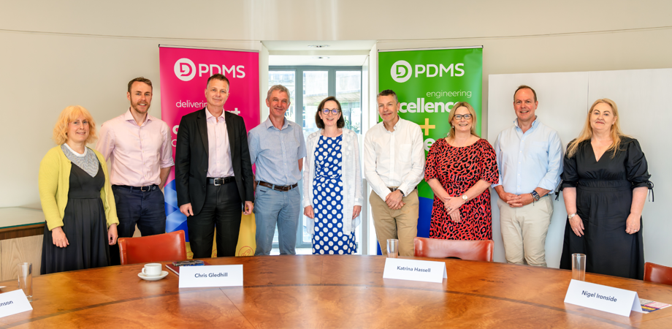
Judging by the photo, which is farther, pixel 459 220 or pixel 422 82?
pixel 422 82

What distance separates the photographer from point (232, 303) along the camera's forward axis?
1619 millimetres

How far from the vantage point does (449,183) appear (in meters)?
3.46

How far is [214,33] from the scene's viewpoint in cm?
457

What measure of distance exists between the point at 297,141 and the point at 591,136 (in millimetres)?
2510

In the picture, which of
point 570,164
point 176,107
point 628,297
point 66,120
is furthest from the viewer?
point 176,107

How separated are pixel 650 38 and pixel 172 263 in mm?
5028

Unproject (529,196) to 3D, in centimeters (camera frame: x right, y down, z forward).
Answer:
(168, 28, 359)

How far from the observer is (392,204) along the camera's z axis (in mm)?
3611

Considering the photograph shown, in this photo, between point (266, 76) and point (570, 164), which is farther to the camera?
point (266, 76)

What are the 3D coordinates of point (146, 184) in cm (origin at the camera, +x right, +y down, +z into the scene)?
(-155, 16, 338)

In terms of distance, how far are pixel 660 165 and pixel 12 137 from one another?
21.1ft

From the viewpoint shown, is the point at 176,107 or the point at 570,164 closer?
the point at 570,164

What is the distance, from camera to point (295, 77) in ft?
20.1

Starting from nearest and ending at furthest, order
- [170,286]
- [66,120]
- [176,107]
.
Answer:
[170,286] < [66,120] < [176,107]

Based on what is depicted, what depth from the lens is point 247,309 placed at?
1561 millimetres

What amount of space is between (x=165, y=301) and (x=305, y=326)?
60 centimetres

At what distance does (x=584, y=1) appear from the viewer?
4.41 metres

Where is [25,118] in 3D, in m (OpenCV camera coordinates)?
(-3.22, -0.47, 4.28)

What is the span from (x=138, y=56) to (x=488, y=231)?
3.99 metres

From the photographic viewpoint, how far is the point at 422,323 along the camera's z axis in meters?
1.45

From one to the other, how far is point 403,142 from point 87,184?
2501mm

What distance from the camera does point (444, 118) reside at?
4383 mm
